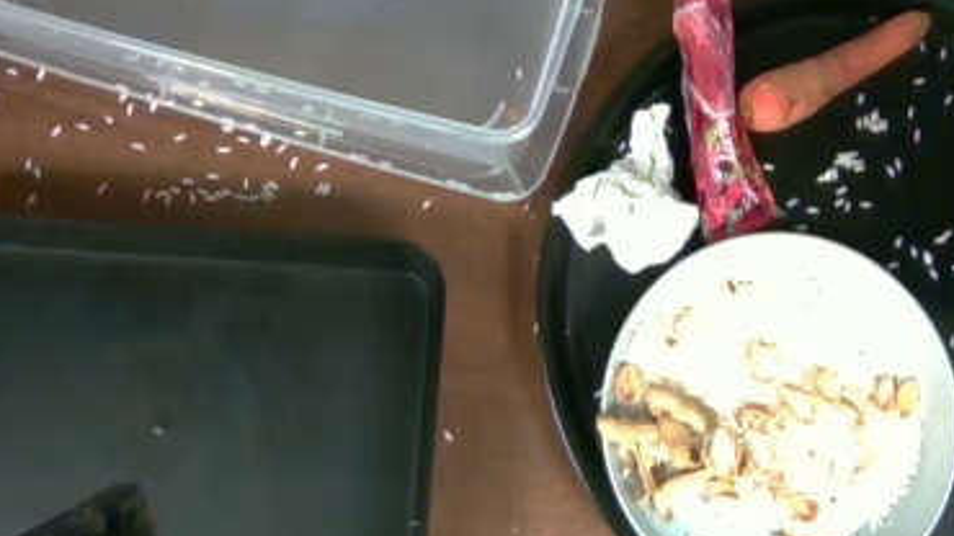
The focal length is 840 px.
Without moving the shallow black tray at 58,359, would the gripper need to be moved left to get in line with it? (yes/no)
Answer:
Yes.
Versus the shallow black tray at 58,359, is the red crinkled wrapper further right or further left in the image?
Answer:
Right.
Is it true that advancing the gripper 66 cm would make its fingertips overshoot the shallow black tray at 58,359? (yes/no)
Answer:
Yes.
